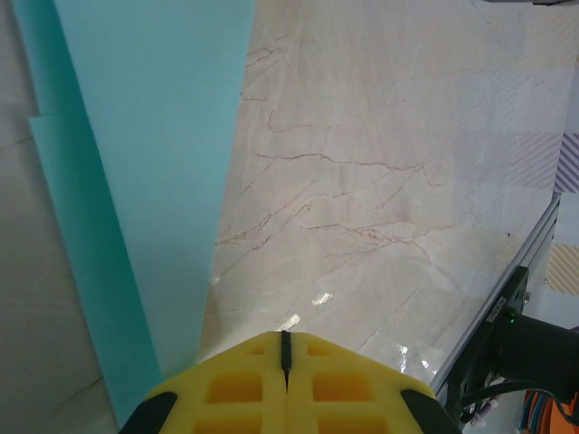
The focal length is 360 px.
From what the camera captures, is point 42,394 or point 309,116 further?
point 309,116

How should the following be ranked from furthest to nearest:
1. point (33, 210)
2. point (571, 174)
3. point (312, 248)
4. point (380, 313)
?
point (571, 174)
point (380, 313)
point (312, 248)
point (33, 210)

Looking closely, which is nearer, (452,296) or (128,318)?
(128,318)

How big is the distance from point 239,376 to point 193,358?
1.11 inches

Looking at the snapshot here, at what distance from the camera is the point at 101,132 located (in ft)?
0.220

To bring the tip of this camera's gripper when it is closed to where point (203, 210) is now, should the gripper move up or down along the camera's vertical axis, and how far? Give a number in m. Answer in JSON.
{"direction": "up", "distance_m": 0.037}

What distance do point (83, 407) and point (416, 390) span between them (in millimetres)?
68

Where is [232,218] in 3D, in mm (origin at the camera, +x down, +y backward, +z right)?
(0, -94, -14)

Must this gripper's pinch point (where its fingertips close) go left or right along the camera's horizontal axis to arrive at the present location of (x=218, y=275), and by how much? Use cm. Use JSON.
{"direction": "left", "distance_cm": 1.8}

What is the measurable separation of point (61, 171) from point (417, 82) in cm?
14.0

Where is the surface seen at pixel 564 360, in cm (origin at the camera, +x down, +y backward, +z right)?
(11.6, -28.7, 22.9)

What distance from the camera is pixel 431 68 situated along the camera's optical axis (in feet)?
0.517

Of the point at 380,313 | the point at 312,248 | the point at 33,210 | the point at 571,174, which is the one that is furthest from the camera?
the point at 571,174

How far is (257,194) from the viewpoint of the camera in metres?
0.098

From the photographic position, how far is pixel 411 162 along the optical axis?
16.1 cm

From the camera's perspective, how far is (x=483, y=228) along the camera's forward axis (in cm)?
26.5

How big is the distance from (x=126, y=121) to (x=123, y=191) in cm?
1.4

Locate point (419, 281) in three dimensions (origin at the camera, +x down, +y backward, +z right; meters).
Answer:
(0.035, -0.195, 0.074)

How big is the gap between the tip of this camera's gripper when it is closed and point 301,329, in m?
0.033

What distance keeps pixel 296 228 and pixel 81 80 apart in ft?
0.229

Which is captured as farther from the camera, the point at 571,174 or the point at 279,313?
the point at 571,174

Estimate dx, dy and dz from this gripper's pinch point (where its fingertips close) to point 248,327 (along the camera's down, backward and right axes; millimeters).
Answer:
(-2, -13, -12)

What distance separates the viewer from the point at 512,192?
31.0 cm

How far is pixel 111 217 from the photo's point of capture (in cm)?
7.1

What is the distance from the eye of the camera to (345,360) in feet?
0.240

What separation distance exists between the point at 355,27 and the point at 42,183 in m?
0.101

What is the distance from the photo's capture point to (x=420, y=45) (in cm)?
14.7
